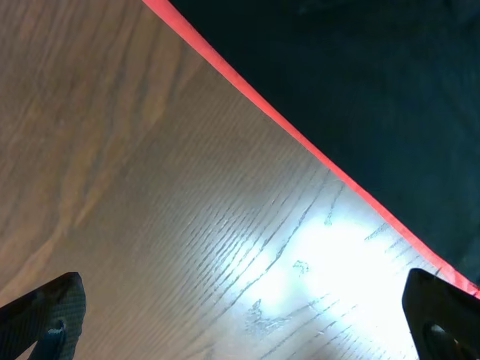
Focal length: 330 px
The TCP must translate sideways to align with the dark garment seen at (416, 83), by 141 mm right.
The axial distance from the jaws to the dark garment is 199 mm.
